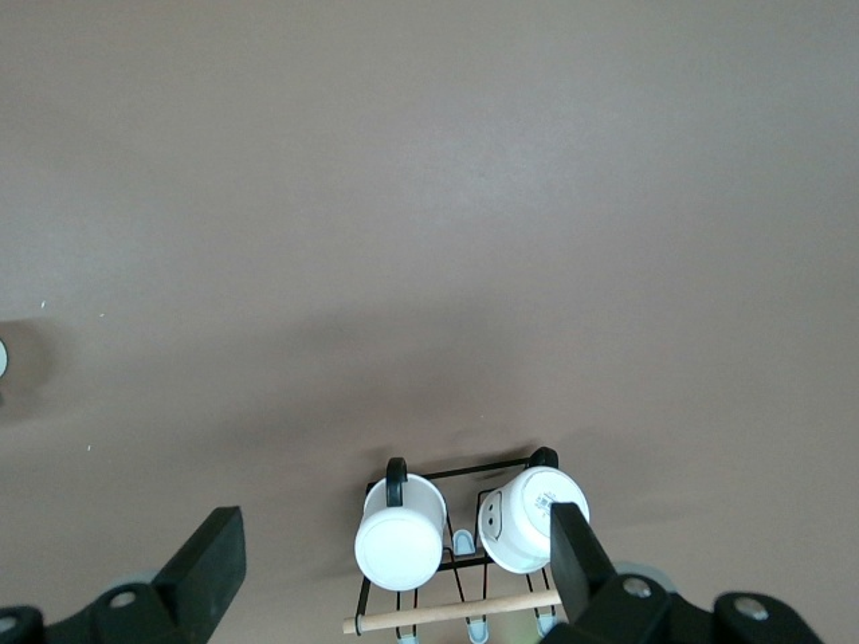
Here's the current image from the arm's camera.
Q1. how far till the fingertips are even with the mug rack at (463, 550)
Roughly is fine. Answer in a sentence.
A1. In the pointing direction, the distance still to close between the jaws and the mug rack at (463, 550) is 34 cm.

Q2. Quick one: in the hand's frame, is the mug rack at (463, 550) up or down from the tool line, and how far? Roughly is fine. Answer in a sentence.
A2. For the arm to point straight at the mug rack at (463, 550), its up/down shift in the gripper frame is 21 cm down.

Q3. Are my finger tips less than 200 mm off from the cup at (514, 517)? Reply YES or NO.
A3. NO

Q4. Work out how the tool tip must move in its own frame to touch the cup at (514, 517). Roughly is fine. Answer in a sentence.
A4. In the end effector's own frame, reaching the cup at (514, 517) takes a move of 9 cm to the right, 17 cm down and 33 cm forward.

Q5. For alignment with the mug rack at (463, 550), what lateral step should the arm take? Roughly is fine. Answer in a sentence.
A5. Laterally, the mug rack at (463, 550) lies away from the gripper tips by 5 cm to the right.

